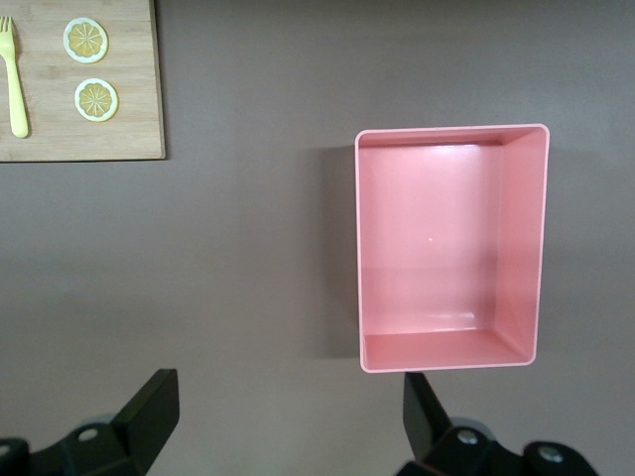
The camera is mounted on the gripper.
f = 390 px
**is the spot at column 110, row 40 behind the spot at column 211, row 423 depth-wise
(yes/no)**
No

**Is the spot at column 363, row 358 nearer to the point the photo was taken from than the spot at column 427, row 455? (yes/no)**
No

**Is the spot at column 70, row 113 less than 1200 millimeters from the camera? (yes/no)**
Yes

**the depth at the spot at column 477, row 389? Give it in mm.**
639

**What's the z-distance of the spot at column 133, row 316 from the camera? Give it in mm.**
610

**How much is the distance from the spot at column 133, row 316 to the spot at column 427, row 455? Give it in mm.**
611

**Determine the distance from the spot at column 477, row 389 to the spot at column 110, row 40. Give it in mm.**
772

